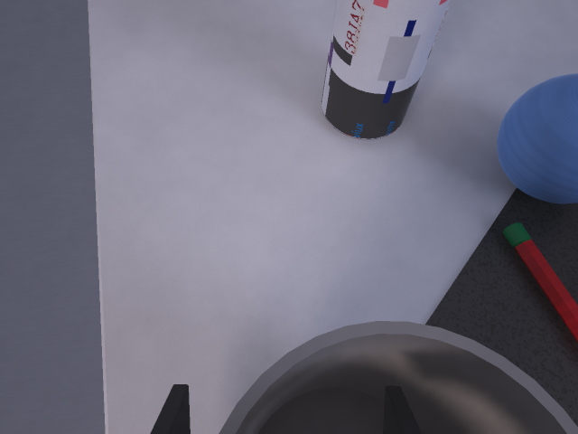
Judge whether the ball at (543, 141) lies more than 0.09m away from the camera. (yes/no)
yes
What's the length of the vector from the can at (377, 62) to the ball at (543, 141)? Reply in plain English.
Going straight from the can at (377, 62) to the ball at (543, 141) covers 0.087m.
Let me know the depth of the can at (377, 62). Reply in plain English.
From the viewpoint of this photo, the can at (377, 62) is 0.207m away.
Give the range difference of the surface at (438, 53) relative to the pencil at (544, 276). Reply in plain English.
Taking the pencil at (544, 276) as the reference, the surface at (438, 53) is farther away by 0.088m.
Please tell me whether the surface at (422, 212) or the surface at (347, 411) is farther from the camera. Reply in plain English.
Between the surface at (422, 212) and the surface at (347, 411), the one lying at greater depth is the surface at (422, 212).
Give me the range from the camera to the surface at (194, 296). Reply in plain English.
Along the camera's viewing axis, the surface at (194, 296) is 0.213m out.
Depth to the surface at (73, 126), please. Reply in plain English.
The surface at (73, 126) has a depth from the camera of 1.121m.
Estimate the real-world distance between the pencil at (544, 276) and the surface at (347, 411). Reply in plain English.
Between the pencil at (544, 276) and the surface at (347, 411), the distance is 0.120m.
